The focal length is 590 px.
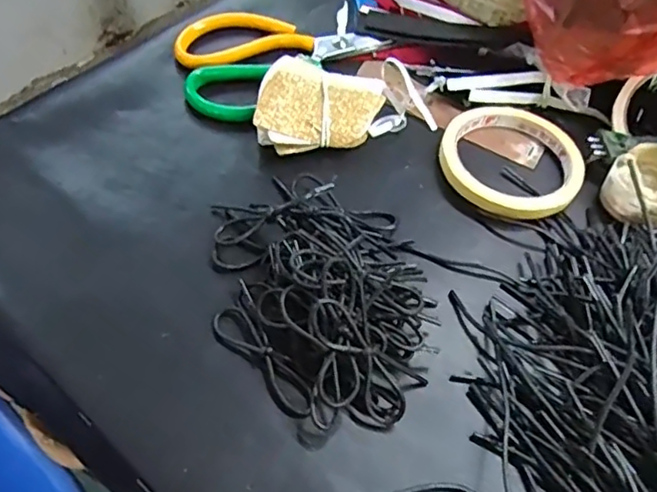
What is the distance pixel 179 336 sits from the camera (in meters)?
0.322

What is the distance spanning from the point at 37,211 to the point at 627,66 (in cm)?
39.7

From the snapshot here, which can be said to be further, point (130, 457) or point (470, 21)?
point (470, 21)

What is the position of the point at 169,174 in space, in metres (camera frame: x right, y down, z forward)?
(-0.103, -0.046, 0.381)

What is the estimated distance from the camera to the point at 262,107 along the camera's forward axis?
0.381 metres

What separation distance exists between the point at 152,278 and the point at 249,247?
0.191ft

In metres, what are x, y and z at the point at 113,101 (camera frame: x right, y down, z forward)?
(-0.149, -0.100, 0.408)

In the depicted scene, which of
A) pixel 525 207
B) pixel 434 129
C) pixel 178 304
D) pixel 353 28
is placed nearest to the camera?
pixel 178 304

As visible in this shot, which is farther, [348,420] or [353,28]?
[353,28]

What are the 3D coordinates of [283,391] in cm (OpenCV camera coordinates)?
(-2.3, 7.6, 30.6)

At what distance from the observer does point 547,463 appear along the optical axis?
291mm

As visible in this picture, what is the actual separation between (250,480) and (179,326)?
9.2cm

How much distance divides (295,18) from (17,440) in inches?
14.30

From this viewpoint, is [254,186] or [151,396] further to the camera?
[254,186]

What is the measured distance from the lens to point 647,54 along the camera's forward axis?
39.4 cm

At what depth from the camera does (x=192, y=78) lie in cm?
41.4

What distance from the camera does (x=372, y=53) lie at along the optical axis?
451 millimetres

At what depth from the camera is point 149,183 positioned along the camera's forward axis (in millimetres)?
374

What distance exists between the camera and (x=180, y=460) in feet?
0.947

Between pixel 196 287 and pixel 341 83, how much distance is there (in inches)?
6.79

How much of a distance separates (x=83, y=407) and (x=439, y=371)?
0.189m

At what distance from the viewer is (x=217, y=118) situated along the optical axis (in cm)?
41.5

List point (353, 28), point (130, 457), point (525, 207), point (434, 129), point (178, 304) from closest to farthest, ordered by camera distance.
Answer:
point (130, 457)
point (178, 304)
point (525, 207)
point (434, 129)
point (353, 28)
